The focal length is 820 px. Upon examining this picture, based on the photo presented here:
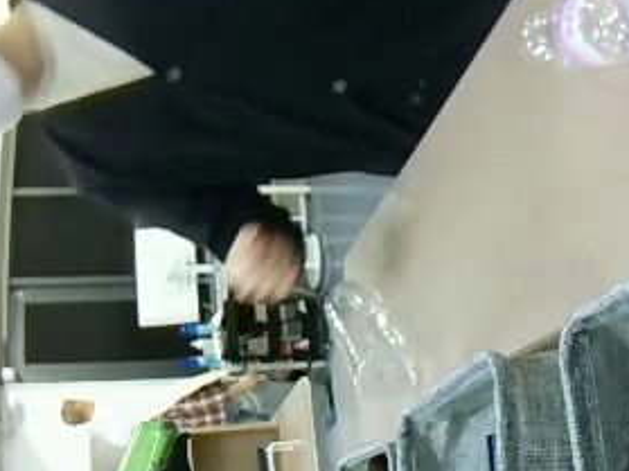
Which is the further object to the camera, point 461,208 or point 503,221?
point 461,208

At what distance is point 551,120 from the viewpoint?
2.085 feet

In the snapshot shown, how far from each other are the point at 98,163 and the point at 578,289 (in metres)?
0.626

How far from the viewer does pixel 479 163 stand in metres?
0.780

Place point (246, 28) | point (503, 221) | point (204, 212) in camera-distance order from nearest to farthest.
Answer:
point (503, 221), point (246, 28), point (204, 212)

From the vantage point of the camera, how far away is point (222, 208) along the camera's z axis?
42.42 inches

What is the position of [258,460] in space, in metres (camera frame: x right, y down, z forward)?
(-0.198, 0.761, 2.719)

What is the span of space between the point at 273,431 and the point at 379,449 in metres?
1.871

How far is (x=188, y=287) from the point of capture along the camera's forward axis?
5.300m

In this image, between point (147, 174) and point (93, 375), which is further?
point (93, 375)

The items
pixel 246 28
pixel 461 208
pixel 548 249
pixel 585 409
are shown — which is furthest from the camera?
pixel 246 28

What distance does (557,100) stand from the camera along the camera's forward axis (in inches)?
24.54

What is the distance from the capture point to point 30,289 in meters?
5.507

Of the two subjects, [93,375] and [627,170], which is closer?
[627,170]

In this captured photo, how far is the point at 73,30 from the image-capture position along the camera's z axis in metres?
0.919

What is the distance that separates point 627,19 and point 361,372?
33.71 inches

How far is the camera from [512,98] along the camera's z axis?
702 millimetres

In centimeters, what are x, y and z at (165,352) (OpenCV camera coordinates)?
(-101.5, 79.0, 549.9)

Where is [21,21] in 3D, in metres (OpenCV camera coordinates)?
(-0.345, -0.248, 0.903)

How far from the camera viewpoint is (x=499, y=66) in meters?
0.728

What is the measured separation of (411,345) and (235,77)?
1.279ft

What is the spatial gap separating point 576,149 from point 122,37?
564 millimetres

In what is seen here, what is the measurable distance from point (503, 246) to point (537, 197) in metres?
0.082
